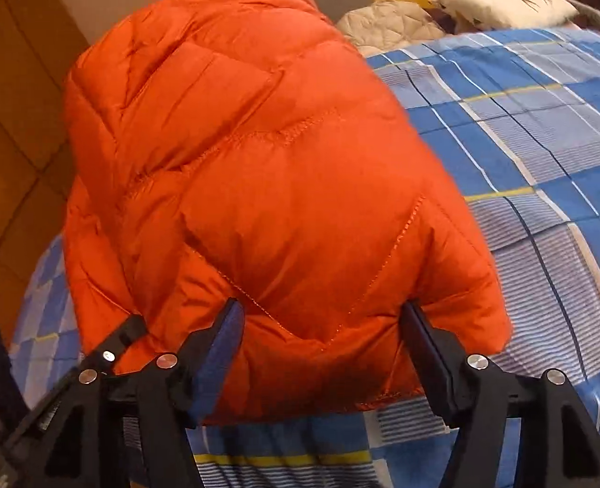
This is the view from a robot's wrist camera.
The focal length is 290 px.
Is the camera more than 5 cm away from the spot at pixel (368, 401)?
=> Yep.
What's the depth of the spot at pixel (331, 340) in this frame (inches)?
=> 4.3
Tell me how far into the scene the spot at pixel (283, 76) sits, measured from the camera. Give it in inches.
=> 4.8
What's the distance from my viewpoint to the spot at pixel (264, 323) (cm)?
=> 11.4
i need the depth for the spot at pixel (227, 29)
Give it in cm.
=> 13.3
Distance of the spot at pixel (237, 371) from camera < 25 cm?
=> Yep.
